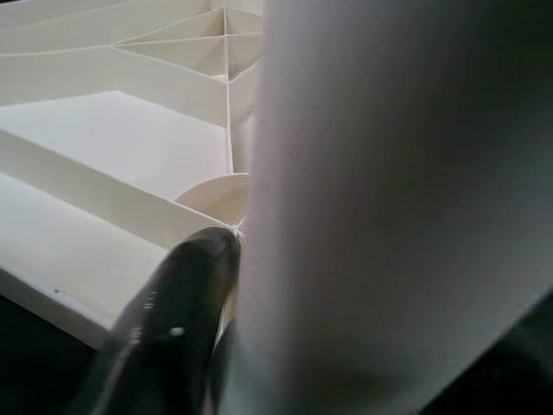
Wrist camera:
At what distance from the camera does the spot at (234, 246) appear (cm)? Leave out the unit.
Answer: 7.6
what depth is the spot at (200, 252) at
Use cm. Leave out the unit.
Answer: 7.3
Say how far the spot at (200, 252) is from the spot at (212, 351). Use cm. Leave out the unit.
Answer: 2.0
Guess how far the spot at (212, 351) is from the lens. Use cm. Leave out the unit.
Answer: 6.5
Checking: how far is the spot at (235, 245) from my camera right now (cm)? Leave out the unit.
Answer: 7.6
